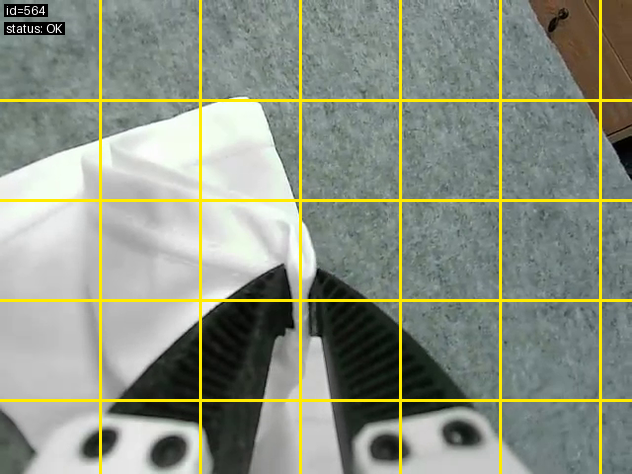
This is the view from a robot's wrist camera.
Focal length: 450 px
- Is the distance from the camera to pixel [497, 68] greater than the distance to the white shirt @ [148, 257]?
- yes
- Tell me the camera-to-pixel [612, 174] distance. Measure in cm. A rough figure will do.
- 26 centimeters
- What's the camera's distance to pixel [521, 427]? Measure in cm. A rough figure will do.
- 20 centimeters
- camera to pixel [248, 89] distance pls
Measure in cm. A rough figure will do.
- 19 centimeters
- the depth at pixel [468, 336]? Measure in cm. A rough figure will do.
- 20 centimeters
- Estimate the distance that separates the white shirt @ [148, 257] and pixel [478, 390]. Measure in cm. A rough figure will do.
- 15 centimeters
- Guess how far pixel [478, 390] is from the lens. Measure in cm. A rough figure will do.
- 20 centimeters
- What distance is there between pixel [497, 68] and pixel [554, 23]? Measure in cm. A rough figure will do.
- 86 centimeters
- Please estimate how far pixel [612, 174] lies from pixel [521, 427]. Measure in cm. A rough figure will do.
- 15 centimeters
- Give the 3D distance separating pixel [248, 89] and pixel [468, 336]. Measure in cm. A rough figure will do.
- 14 centimeters
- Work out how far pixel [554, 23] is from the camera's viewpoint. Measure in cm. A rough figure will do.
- 93 centimeters
